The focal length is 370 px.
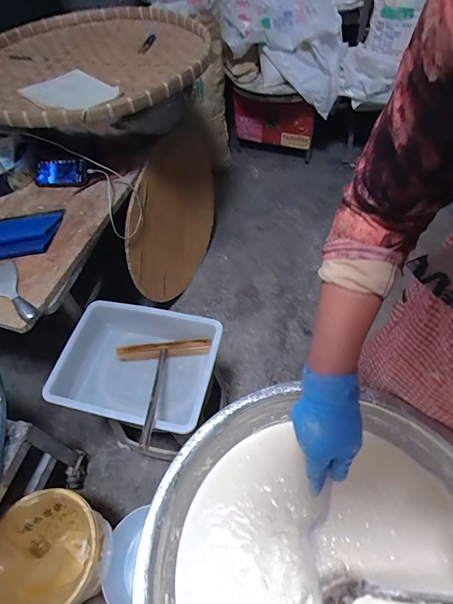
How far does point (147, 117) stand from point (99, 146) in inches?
7.45

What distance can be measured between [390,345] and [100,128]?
36.86 inches

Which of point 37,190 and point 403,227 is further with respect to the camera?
point 37,190

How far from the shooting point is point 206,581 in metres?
0.580

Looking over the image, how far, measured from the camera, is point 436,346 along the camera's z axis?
52.5cm

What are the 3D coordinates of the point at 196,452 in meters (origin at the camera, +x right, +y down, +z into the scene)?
(-0.051, 0.252, 0.626)

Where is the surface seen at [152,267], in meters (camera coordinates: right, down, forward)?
(-0.251, -0.118, 1.265)

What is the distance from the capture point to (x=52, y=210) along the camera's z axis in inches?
40.76

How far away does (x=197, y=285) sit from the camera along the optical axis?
60.06 inches

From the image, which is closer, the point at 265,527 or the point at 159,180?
the point at 265,527

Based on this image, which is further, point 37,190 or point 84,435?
point 84,435

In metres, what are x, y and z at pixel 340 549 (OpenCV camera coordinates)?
(0.184, 0.399, 0.600)

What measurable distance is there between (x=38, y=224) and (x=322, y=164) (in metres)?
1.391

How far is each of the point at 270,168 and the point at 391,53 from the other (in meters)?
0.658

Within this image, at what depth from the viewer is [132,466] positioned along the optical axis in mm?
1143

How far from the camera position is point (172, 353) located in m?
0.960

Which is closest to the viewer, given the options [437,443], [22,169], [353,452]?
[353,452]

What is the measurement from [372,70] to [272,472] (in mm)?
1576

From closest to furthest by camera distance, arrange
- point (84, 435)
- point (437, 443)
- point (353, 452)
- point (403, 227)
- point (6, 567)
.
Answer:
1. point (403, 227)
2. point (353, 452)
3. point (437, 443)
4. point (6, 567)
5. point (84, 435)

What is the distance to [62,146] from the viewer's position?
1056mm

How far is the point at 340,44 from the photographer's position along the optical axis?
147.5 centimetres

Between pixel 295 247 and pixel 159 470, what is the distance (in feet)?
3.300

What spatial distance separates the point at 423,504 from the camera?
2.072 feet
